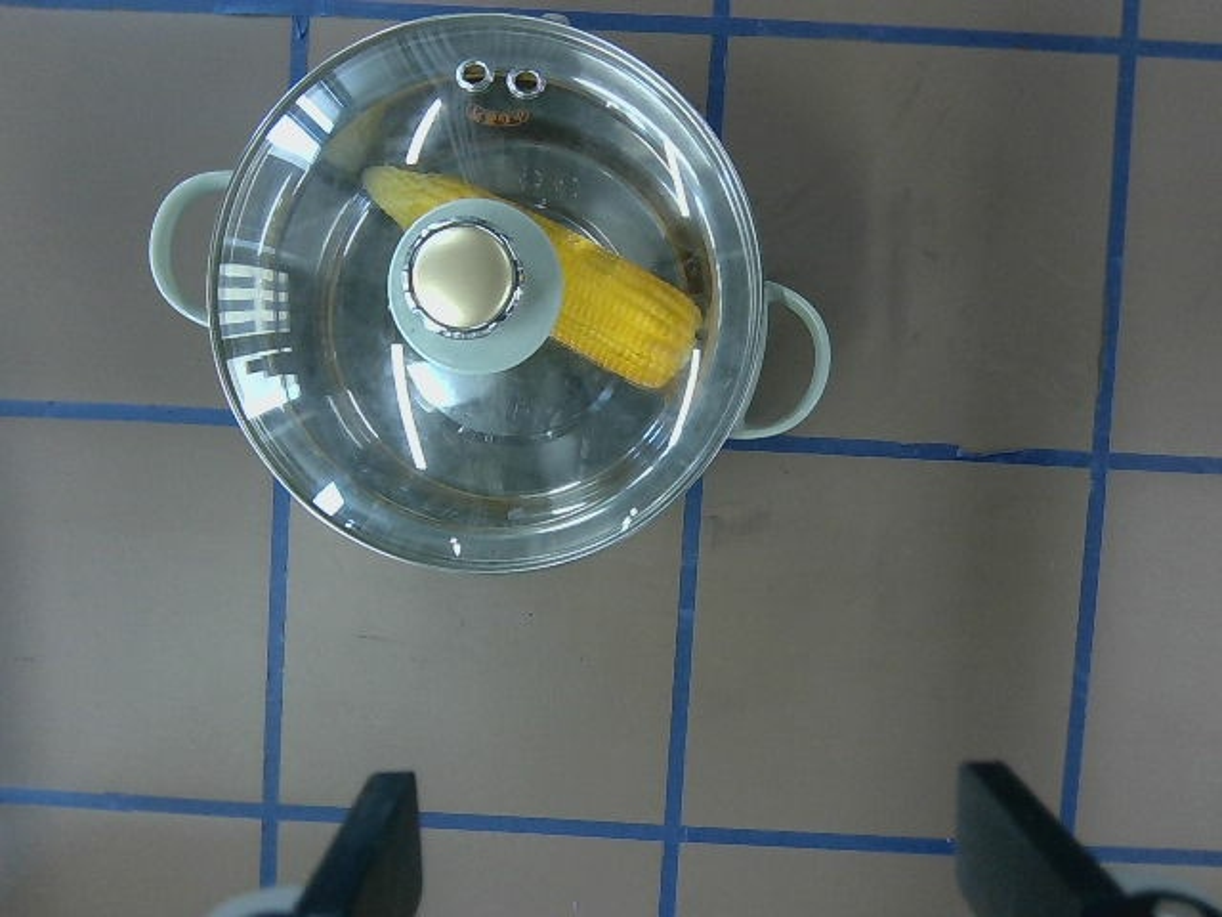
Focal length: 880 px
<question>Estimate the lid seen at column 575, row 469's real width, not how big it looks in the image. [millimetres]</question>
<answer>Approximately 246 millimetres</answer>
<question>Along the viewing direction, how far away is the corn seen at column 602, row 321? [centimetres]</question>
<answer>Approximately 42.0 centimetres</answer>
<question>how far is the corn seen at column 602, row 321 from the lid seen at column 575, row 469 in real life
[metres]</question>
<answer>Approximately 0.075 metres</answer>
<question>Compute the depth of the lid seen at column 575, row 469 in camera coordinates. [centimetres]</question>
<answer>Approximately 44.1 centimetres</answer>
